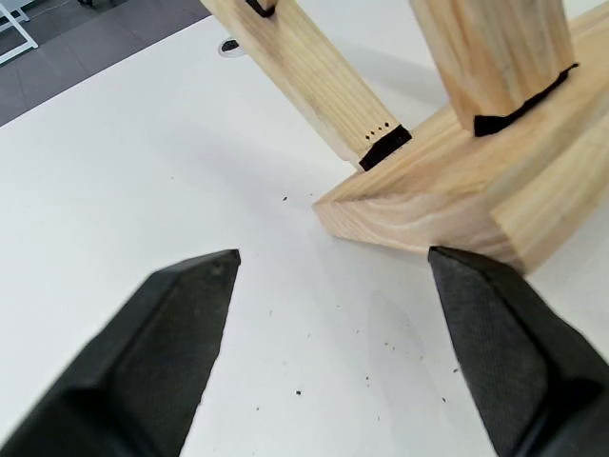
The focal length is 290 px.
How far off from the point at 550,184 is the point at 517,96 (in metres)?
0.028

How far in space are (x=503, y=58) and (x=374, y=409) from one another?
0.155 meters

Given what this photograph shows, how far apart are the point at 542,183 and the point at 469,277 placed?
33 mm

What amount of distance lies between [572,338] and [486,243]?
0.032m

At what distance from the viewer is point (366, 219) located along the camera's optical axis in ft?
0.452

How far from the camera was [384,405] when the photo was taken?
5.89 inches

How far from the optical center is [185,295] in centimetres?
6.8

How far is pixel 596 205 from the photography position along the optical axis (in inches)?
3.13

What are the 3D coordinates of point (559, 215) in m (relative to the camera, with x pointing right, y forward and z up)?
(0.065, 0.077, 0.007)

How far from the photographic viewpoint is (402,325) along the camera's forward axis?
0.168 metres

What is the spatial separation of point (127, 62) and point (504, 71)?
0.481 meters

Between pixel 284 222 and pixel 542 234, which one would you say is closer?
pixel 542 234

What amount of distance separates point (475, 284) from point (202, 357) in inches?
2.79

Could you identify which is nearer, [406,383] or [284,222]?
[406,383]

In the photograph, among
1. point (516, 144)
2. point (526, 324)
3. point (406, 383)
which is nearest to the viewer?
point (526, 324)

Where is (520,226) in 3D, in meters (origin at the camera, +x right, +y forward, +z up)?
(0.053, 0.076, 0.004)

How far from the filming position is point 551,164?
7.6 centimetres

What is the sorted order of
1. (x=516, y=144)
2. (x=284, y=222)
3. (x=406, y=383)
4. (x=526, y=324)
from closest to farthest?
(x=526, y=324) → (x=516, y=144) → (x=406, y=383) → (x=284, y=222)

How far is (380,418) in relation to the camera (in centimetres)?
14.7

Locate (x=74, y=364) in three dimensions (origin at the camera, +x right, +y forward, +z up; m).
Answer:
(-0.041, 0.049, -0.021)

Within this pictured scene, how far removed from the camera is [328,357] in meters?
0.165

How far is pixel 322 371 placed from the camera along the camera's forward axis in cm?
16.2

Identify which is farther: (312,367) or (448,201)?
(312,367)
